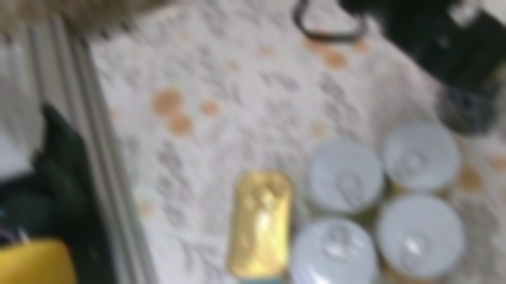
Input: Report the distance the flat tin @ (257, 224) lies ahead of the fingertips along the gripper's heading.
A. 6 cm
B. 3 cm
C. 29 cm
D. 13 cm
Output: C
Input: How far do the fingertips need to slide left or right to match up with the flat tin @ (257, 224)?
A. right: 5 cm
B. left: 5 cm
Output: B
